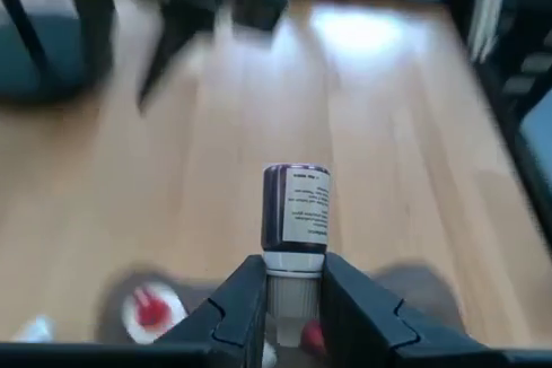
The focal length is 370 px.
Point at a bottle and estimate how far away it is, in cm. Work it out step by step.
Location: (295, 210)
Endpoints: (290, 346), (297, 164)
Size in the image = √((297 - 290)² + (346 - 164)²) = 182 px
True size ≈ 5.0 cm
Distance from the camera = focal length · true size / size in the image = 370 · 5.0 / 182 = 10.2 cm
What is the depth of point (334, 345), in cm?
8.2
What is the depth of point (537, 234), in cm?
34.4
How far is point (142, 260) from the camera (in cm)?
30.2
